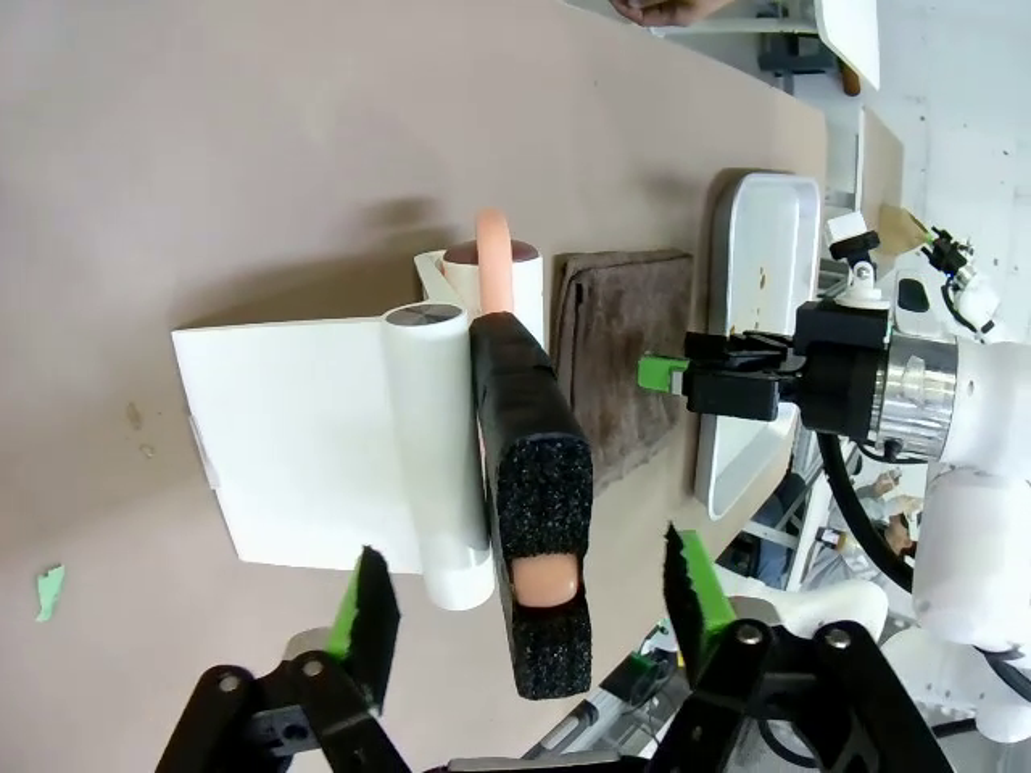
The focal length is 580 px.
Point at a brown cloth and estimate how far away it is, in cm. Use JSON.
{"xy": [624, 301], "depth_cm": 37.9}
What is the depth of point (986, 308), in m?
1.409
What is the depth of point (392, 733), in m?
0.330
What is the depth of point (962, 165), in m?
2.469
